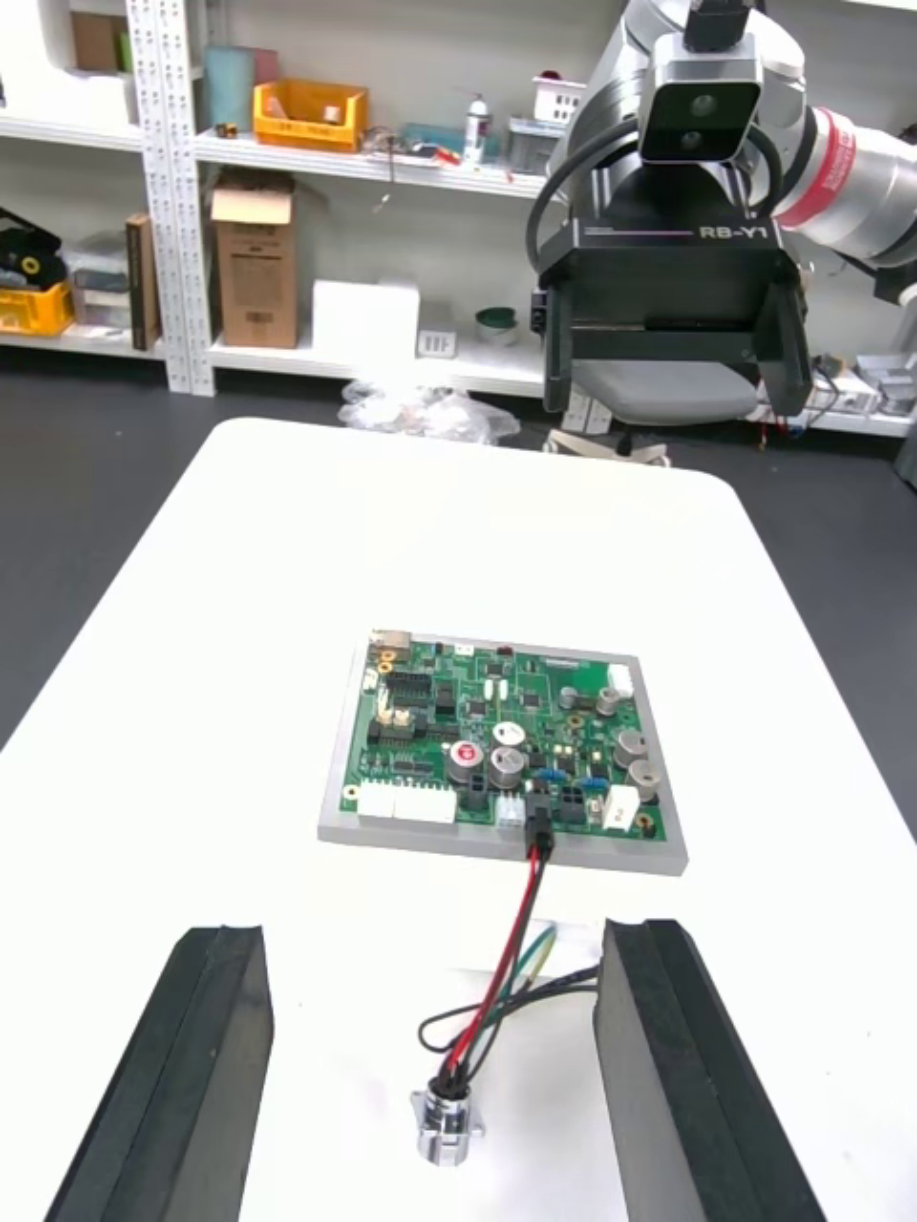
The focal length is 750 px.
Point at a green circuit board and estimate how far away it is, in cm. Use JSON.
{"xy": [409, 711], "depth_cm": 45.2}
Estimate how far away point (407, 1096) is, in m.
0.416
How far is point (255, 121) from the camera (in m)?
2.183
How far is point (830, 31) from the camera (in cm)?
246.7
